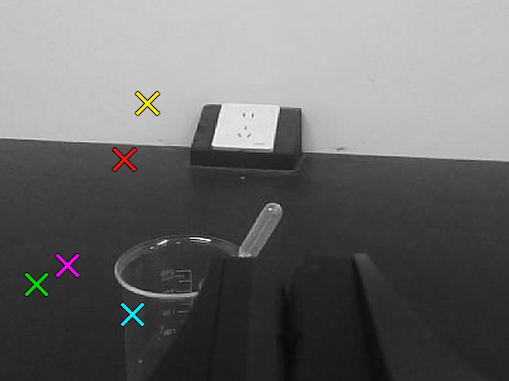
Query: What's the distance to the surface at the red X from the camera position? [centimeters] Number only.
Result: 88.9
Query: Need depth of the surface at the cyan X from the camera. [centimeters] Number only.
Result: 36.0
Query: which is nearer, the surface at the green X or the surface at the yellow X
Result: surface at the green X
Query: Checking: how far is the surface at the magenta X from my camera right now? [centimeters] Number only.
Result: 58.8
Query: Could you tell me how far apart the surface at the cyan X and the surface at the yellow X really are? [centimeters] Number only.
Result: 61.5
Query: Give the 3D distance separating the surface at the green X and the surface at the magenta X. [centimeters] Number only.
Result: 3.9
